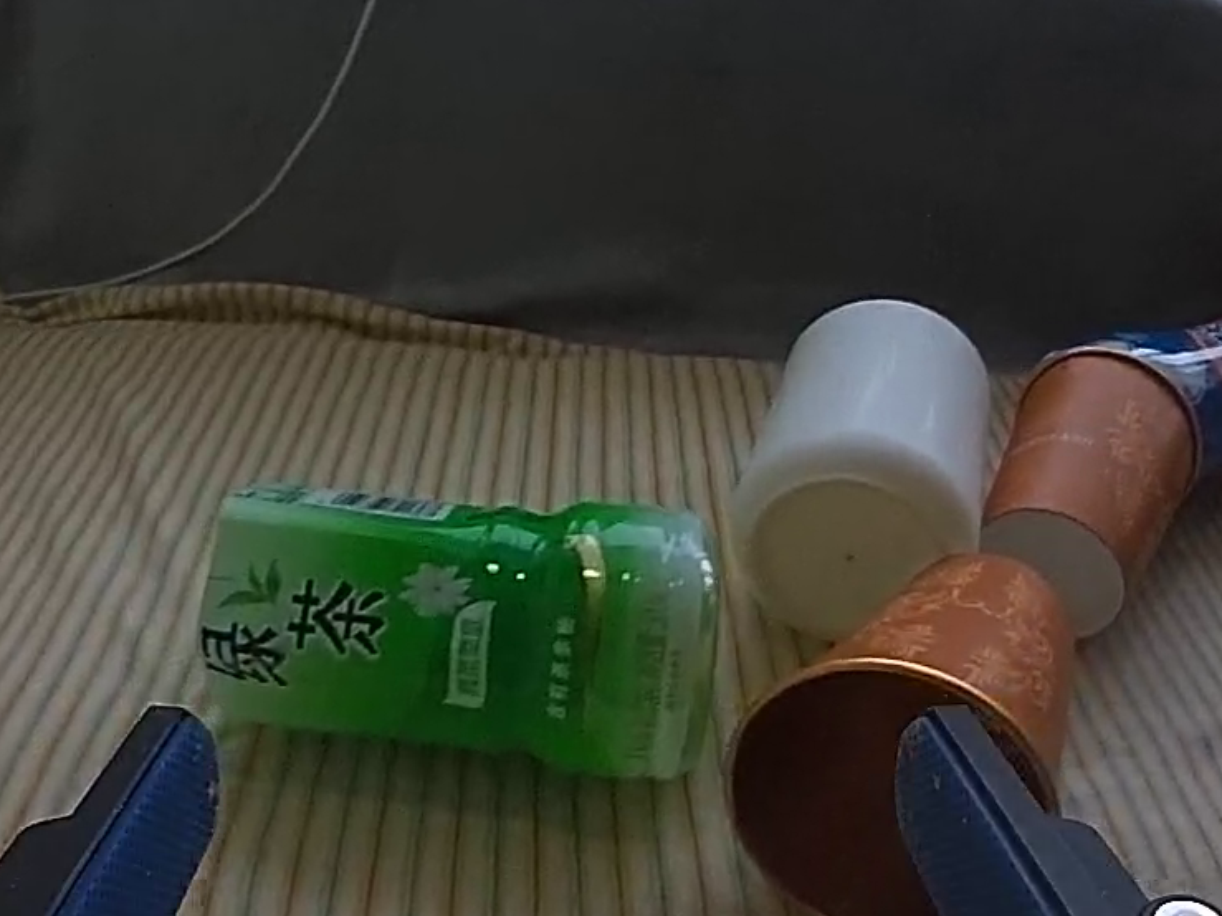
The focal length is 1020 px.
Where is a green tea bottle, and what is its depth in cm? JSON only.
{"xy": [460, 627], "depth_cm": 21.9}
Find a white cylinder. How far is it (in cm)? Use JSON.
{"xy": [859, 462], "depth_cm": 25.8}
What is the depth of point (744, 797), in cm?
21.5
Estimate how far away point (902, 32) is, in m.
0.42
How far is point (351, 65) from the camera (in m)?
0.43
